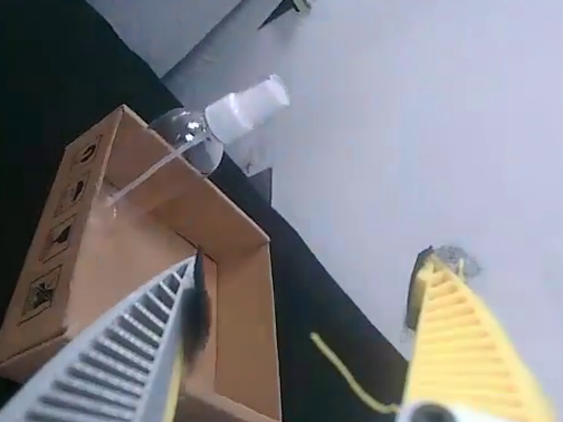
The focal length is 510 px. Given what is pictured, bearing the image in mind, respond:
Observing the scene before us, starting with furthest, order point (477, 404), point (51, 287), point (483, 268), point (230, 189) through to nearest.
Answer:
point (483, 268), point (230, 189), point (51, 287), point (477, 404)

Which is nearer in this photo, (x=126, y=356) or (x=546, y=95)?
(x=126, y=356)

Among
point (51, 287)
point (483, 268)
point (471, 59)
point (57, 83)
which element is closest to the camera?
point (51, 287)

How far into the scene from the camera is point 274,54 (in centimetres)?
184.0

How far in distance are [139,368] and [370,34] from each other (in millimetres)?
1573

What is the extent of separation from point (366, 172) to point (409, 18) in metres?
0.51

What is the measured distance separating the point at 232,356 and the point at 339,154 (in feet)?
3.55

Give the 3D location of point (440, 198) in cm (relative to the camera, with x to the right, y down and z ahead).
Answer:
(34.4, -2.8, 111.2)

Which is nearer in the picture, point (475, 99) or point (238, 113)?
point (238, 113)

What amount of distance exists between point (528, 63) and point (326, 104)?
0.56m

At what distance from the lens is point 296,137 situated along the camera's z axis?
5.100 ft

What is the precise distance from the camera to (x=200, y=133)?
286mm

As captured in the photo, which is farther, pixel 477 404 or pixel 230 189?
pixel 230 189

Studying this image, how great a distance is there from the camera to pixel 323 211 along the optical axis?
4.397ft

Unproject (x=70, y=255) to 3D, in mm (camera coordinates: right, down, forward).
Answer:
(-97, 20, 231)

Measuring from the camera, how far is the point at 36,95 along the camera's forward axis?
13.01 inches

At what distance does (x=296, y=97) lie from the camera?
163.1cm

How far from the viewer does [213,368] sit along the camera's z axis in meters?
0.36

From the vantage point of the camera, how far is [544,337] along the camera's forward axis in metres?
0.86

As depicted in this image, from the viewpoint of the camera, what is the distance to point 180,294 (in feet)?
0.36

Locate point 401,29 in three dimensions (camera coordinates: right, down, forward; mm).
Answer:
(344, -521, 1457)

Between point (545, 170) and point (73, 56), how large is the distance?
0.90m

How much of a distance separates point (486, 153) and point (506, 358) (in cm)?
108.2
